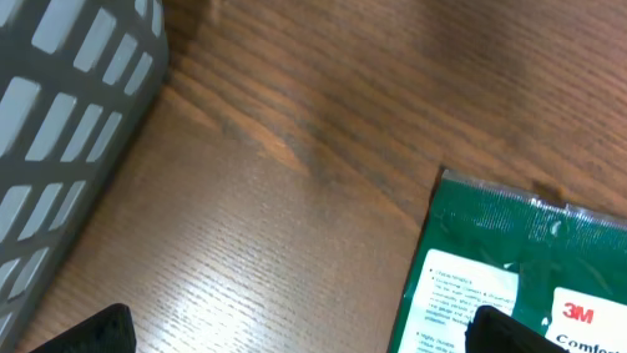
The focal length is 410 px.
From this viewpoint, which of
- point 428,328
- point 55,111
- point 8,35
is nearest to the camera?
point 8,35

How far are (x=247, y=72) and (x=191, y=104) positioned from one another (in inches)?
1.49

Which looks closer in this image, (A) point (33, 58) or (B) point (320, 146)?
(A) point (33, 58)

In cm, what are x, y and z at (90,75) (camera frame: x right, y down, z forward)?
(-8.6, -3.9, 15.2)

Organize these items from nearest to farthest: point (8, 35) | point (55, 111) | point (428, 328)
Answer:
point (8, 35), point (55, 111), point (428, 328)

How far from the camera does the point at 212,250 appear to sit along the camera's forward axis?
233 millimetres

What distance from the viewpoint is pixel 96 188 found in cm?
22.2

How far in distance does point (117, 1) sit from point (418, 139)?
16.5cm

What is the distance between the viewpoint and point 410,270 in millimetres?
229

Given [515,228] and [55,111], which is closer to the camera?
[55,111]

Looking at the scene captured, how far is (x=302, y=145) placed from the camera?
23.6 centimetres

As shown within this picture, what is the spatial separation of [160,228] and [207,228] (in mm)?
28

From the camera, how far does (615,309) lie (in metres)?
0.215

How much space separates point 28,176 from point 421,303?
19.4cm

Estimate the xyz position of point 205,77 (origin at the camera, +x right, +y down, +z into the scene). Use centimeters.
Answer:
(-6.4, -5.8, 23.8)

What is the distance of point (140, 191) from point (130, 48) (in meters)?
0.092

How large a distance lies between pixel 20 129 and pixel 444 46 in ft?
0.696

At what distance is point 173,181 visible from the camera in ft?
0.771

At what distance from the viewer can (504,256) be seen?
0.724 ft

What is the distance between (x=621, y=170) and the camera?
23.4 cm

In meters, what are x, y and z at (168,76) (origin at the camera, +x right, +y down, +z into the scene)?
(-0.086, -0.059, 0.238)

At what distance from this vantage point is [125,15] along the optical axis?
158 mm

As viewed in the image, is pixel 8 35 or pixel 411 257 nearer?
pixel 8 35
